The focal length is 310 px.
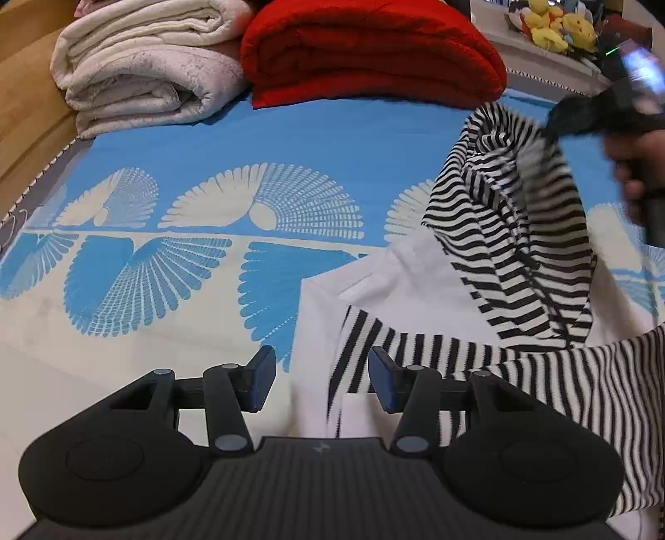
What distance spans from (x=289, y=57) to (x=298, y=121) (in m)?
0.15

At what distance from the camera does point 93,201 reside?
0.43 metres

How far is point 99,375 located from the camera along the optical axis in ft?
0.81

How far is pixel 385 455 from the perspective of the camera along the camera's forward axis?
2.18 inches

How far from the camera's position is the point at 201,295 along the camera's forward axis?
30.0 centimetres

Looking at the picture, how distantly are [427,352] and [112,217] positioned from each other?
474 millimetres

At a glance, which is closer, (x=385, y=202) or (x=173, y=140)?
(x=385, y=202)

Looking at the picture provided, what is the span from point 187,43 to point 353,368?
2.331ft

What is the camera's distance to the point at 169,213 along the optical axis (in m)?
0.39

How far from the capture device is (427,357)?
23.8 centimetres

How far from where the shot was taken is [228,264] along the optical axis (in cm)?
32.2

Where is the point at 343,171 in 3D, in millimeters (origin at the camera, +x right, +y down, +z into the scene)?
(26, -146, 413)

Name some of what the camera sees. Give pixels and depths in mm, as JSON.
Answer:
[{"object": "folded cream blanket", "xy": [141, 70], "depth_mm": 477}, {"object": "small black-and-white striped garment", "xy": [511, 232], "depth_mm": 295}, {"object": "blue patterned bedsheet", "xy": [207, 165], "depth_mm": 456}, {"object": "folded red blanket", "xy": [366, 54], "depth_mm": 483}]

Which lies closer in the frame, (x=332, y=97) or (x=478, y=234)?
(x=478, y=234)

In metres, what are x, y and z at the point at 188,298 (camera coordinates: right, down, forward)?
(-0.140, 0.023, 0.298)

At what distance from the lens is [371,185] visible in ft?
1.28

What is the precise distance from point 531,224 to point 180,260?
0.41m

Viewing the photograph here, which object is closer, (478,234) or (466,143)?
(478,234)
